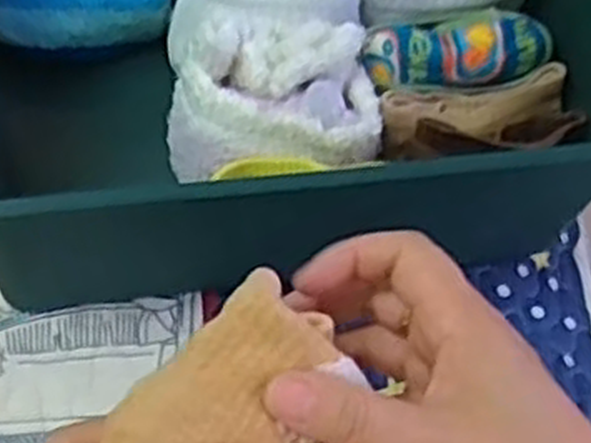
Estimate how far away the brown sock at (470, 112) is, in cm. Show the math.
Opposite edges: (382, 151), (583, 115)
Physical size ≈ 9.6 cm
Size in the image = sqrt((583 - 382)^2 + (151 - 115)^2) = 204 px
Focal length ≈ 960 px
Distance = focal length * physical size / size in the image = 960 * 9.6 / 204 = 45.2 cm
